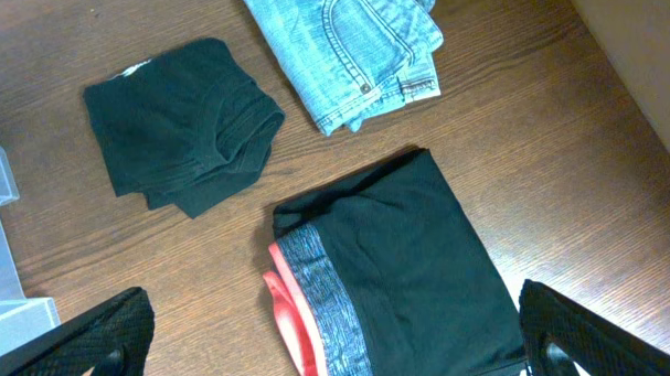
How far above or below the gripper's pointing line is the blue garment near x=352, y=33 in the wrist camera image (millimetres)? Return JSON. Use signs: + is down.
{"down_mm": -53}
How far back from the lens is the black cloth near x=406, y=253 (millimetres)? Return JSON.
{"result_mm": 337}
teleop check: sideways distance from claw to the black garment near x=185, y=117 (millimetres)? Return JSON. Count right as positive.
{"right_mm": -130}
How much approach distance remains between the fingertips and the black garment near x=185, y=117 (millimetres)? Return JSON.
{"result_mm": 258}
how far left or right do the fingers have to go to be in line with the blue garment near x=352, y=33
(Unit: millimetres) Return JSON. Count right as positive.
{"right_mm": 29}
